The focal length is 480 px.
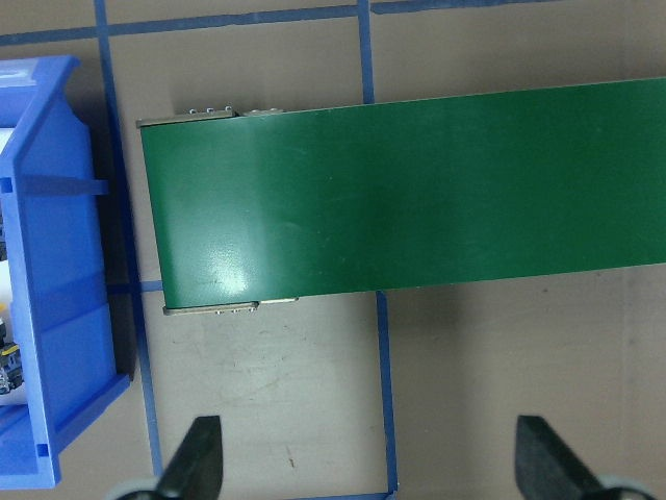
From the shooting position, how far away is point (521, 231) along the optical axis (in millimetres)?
396

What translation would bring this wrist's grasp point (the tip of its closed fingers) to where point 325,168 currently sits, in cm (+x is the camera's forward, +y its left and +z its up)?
(22.9, 2.1, 12.5)

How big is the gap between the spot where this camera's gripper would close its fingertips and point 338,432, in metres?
0.353

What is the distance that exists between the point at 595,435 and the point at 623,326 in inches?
4.59

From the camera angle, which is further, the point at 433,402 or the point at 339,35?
the point at 433,402

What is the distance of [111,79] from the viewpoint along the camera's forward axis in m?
0.445

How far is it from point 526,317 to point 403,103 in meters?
0.244

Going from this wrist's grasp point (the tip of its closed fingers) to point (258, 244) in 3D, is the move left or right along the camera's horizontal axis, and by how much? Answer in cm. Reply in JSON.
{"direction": "left", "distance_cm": 7.6}

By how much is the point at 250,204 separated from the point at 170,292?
0.326 ft

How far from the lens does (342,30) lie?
44.0 cm

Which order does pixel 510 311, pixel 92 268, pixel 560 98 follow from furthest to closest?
1. pixel 510 311
2. pixel 92 268
3. pixel 560 98

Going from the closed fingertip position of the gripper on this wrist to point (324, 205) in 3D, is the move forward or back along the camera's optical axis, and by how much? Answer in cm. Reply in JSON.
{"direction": "forward", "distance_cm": 23.3}

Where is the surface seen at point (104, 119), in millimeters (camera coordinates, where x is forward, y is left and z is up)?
(450, 216, 124)

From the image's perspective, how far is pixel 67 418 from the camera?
14.99 inches

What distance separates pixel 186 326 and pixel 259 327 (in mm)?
72

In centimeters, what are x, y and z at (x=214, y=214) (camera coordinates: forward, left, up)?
(39.3, 9.8, 3.1)

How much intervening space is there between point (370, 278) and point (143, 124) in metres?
0.220

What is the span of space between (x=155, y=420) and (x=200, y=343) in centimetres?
9.4

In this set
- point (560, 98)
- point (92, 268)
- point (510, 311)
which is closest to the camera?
point (560, 98)

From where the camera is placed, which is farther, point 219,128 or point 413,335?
point 413,335

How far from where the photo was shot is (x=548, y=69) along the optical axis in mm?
445

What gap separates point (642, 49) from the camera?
44.3cm

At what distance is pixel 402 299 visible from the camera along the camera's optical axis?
0.473 metres

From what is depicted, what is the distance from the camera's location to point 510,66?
44.5 centimetres

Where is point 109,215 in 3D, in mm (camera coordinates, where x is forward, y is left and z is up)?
(462, 216, 35)

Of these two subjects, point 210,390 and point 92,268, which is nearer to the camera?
point 92,268

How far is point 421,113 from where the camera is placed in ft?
1.259
